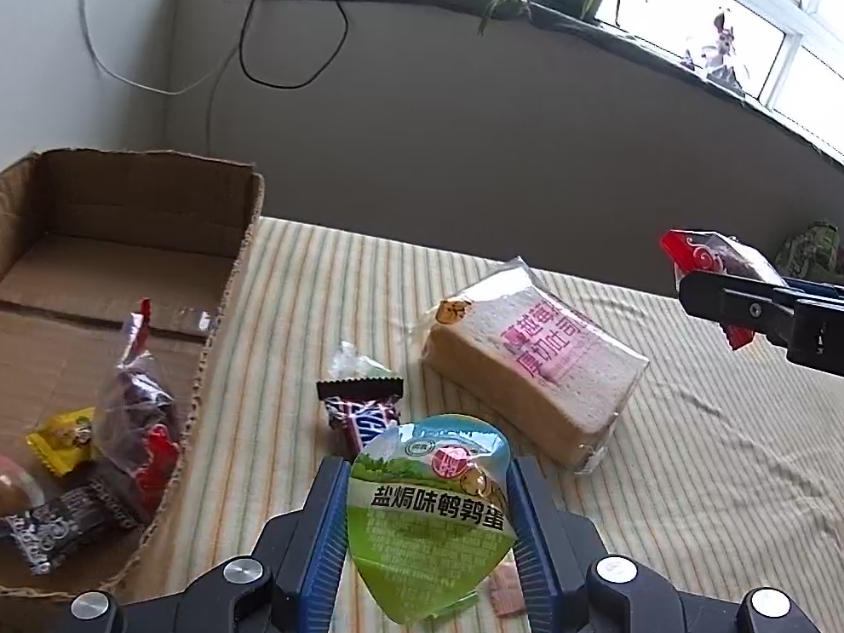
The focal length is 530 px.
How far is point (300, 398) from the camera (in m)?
0.248
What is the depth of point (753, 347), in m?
0.419
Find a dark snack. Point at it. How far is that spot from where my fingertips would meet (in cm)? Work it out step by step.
Where the fingertips would meet: pixel (428, 473), depth ≈ 13.1 cm
Dark snack: pixel (361, 406), depth ≈ 24.1 cm
Forward = object depth - fingertip depth = 24.1 - 13.1 = 11.0 cm
Right of the fingertips ≈ -3.1 cm
Down from the fingertips ≈ -0.2 cm
Distance = √(forward² + right² + down²) = √(11.0² + (-3.1)² + (-0.2)²) = 11.4 cm
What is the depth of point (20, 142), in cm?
30.8
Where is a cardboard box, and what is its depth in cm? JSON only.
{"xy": [2, 318], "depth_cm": 21.6}
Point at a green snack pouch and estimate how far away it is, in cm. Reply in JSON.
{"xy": [427, 502], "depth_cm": 10.4}
